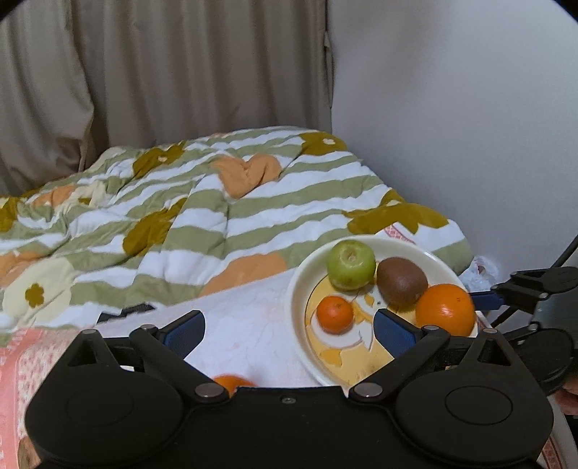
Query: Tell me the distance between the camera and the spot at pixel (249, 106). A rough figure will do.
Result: 46 in
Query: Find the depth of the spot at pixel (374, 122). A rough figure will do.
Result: 37 in
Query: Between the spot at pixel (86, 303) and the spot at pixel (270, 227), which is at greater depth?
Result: The spot at pixel (270, 227)
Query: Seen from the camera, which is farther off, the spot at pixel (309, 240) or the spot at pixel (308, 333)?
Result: The spot at pixel (309, 240)
